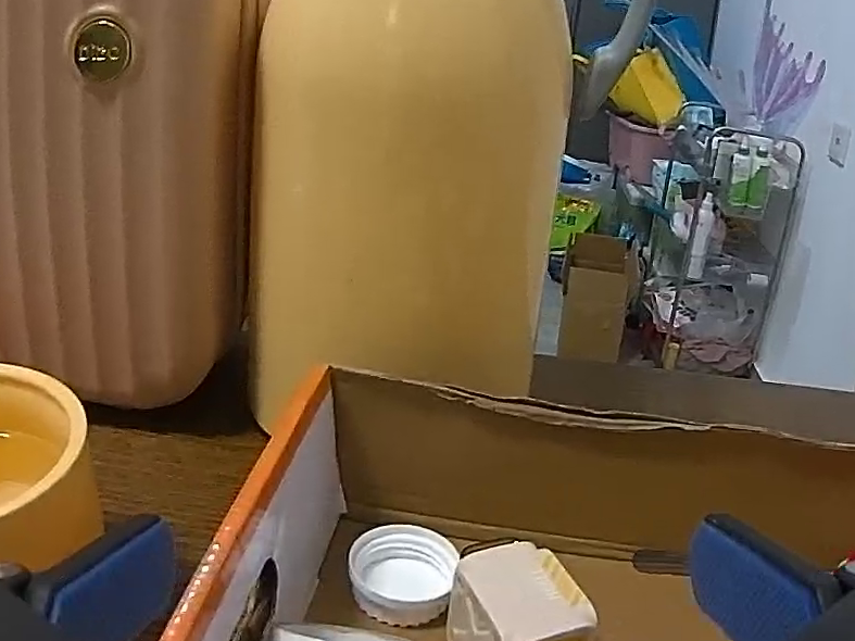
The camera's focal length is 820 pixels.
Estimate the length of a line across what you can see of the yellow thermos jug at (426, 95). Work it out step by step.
True span ≈ 12.9 cm
Edge pixels: (260, 64), (567, 122)
Apparent span = sqrt((567 - 260)^2 + (122 - 64)^2) = 312 px
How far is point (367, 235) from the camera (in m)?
0.318
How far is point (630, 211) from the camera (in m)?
2.420
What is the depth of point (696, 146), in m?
1.886
